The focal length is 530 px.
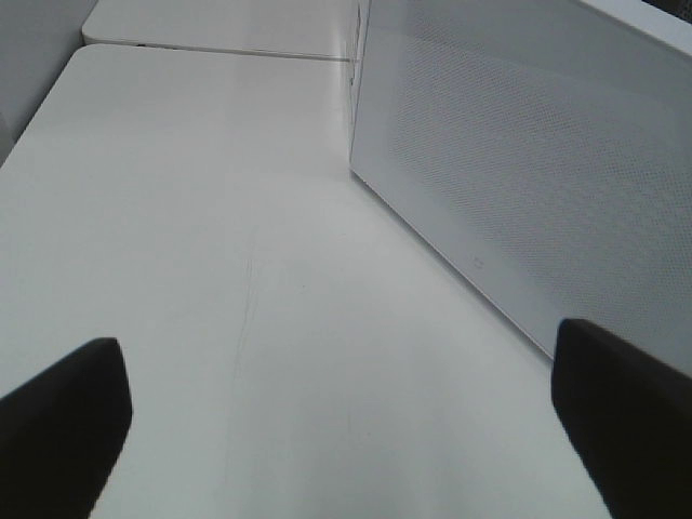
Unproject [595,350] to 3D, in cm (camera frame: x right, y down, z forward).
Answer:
(4.9, 2.2, 10.4)

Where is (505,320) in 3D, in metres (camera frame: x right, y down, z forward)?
(0.137, 0.072, 0.455)

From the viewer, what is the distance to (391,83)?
1.485ft

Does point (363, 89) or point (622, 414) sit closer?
point (622, 414)

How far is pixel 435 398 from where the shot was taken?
0.40 meters

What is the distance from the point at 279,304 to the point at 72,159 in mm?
280

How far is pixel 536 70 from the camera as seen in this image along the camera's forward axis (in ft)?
1.11

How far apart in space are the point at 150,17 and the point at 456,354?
0.63 metres

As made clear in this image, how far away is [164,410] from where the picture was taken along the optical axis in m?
0.38

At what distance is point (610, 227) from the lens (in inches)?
13.27

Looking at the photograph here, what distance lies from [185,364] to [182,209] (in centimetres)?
16.8

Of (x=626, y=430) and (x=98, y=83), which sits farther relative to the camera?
(x=98, y=83)

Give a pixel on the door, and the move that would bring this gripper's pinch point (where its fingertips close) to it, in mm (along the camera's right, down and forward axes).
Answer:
(519, 184), offset (126, -69, 263)

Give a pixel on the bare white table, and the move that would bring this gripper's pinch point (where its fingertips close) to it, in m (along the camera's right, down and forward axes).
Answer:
(217, 216), offset (-0.121, -0.050, 0.391)

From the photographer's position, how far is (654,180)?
0.30m

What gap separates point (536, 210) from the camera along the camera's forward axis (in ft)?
1.25

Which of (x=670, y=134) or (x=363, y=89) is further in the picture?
(x=363, y=89)

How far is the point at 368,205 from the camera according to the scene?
53.6 centimetres

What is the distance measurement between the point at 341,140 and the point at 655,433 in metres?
0.54
